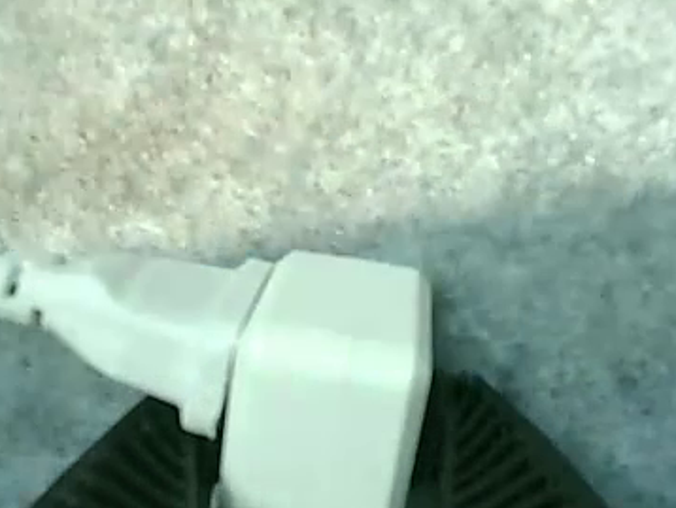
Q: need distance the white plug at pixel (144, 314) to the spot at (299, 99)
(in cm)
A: About 3.7 cm
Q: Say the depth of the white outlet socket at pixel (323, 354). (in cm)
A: About 9.6 cm
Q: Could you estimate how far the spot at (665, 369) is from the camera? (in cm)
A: About 11.2 cm
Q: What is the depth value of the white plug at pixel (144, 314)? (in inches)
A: About 4.2 in
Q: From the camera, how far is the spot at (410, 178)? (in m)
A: About 0.117 m
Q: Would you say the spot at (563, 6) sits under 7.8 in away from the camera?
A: Yes
